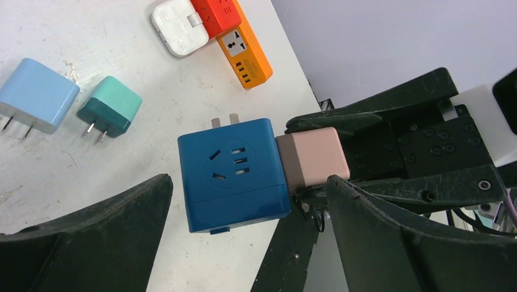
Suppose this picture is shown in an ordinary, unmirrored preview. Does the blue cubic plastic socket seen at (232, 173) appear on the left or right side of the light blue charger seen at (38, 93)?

Right.

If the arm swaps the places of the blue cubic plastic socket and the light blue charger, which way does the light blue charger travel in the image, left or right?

Right.

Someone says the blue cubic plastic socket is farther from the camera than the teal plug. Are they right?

No.

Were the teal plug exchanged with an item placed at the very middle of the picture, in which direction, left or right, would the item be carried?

Left.

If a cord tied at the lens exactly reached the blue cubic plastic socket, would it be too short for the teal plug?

Yes.

